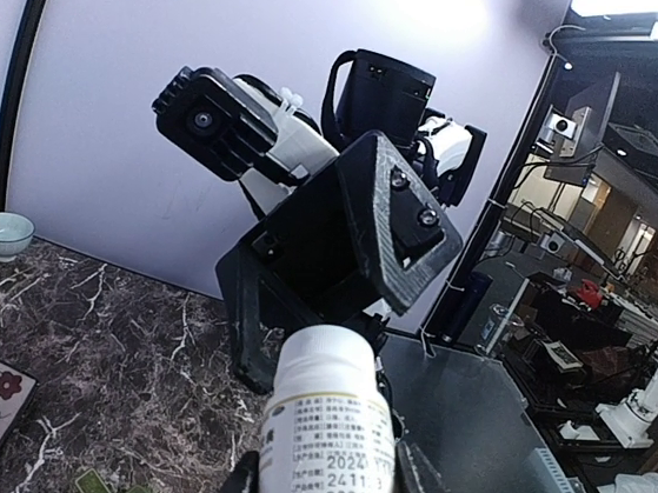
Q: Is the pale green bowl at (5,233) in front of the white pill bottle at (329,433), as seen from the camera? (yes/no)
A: No.
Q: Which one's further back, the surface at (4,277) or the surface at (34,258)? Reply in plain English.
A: Farther: the surface at (34,258)
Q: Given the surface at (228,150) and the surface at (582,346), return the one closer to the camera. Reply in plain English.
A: The closer one is the surface at (228,150).
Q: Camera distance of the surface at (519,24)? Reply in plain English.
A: About 66.1 cm.
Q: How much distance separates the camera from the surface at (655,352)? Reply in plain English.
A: The surface at (655,352) sits about 284.9 cm away.
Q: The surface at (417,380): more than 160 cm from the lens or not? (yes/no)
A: No.
